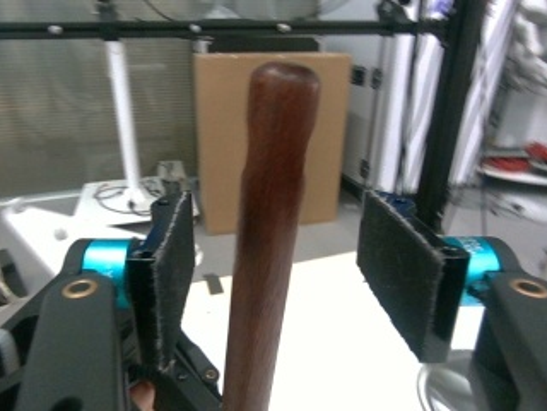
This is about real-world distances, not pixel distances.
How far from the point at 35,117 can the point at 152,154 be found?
731mm

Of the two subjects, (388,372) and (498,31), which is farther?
(498,31)

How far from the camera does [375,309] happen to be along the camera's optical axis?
50.3 cm

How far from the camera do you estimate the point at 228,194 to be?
75.53 inches

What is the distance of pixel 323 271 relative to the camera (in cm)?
58.3

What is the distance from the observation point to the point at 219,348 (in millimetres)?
437

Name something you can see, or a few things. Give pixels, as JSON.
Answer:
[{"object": "wooden handle", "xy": [270, 225]}]

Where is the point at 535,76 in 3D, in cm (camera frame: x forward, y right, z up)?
(261.4, 172.7, 85.6)

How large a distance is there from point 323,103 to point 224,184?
0.638 m

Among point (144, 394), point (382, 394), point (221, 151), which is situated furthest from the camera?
point (221, 151)

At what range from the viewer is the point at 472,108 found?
7.706ft

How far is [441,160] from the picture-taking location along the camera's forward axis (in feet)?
4.435

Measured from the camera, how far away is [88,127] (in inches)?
87.61

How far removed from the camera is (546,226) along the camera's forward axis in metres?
2.311

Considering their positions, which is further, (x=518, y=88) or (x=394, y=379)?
(x=518, y=88)

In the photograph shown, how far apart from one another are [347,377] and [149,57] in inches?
88.84

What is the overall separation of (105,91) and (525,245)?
8.341 feet

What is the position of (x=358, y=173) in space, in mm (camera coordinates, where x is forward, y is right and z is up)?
(2392, 524, 199)
